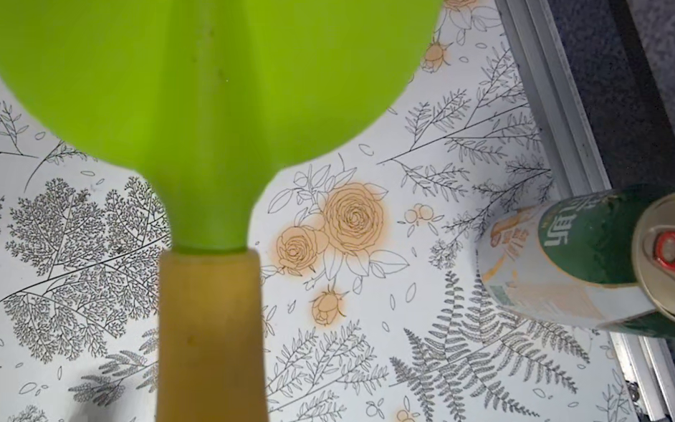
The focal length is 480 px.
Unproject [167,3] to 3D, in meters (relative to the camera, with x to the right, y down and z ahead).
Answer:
(-0.024, -0.028, 0.065)

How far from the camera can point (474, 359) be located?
33.7 centimetres

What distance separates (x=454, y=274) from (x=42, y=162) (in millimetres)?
273

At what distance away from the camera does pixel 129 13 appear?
6.4 centimetres

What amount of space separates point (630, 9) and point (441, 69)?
0.418 ft

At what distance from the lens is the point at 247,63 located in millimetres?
71

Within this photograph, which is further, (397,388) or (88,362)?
(397,388)

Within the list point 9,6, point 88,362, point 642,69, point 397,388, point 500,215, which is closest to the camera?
point 9,6

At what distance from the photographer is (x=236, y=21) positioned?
6.9cm

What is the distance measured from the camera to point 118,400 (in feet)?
0.89

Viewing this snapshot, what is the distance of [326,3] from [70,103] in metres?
0.04

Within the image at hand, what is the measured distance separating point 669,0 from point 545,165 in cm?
11.3

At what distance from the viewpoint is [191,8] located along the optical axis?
6.6 centimetres

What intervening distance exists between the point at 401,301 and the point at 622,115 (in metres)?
0.20

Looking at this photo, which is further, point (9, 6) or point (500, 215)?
point (500, 215)

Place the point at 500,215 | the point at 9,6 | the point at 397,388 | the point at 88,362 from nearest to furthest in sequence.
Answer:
the point at 9,6 → the point at 88,362 → the point at 397,388 → the point at 500,215

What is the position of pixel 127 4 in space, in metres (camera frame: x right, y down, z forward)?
(-0.030, -0.028, 0.064)

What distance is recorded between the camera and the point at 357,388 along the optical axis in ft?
1.03

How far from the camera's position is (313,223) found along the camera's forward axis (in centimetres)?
31.7

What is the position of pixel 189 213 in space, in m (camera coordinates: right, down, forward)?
(-0.022, 0.000, 0.070)

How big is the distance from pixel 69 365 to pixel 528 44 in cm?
37.0

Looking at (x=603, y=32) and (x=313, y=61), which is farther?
(x=603, y=32)

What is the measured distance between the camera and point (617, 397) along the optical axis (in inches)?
14.18
